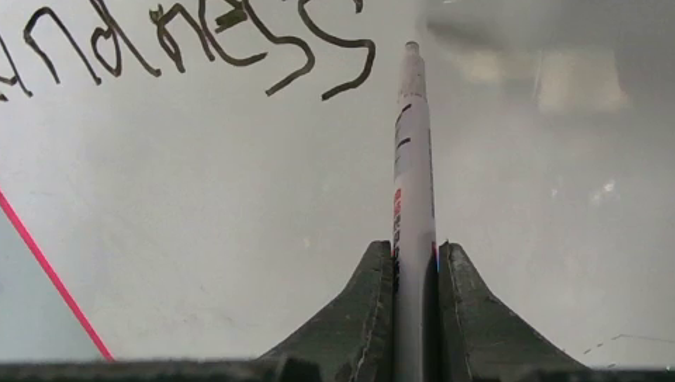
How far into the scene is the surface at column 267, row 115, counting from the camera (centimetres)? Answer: The surface at column 267, row 115 sits about 24.7 cm away.
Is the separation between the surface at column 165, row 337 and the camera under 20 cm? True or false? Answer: False
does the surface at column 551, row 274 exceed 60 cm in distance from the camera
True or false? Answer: False
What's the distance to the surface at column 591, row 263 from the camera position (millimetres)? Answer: About 233 mm from the camera.
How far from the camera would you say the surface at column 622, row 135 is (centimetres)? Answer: It's 19.8 cm away.
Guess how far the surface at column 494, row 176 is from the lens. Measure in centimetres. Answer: I'd say 22.6 cm.
